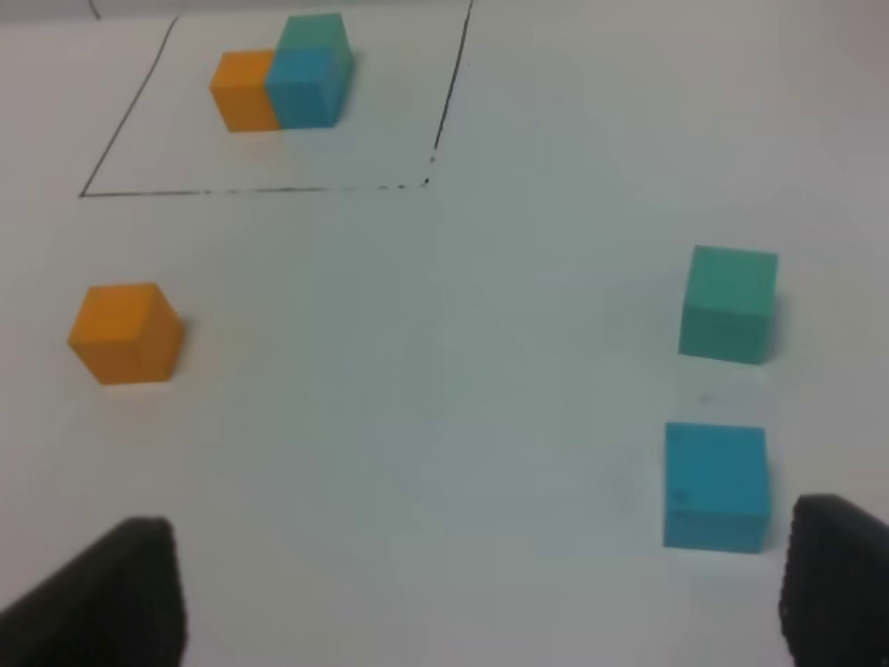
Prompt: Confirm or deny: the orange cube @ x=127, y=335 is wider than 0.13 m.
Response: Nope

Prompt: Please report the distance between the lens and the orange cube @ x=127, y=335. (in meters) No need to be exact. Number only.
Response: 0.43

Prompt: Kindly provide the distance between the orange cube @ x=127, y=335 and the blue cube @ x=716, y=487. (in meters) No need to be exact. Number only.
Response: 0.29

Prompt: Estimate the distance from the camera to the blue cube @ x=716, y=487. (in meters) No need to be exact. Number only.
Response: 0.34

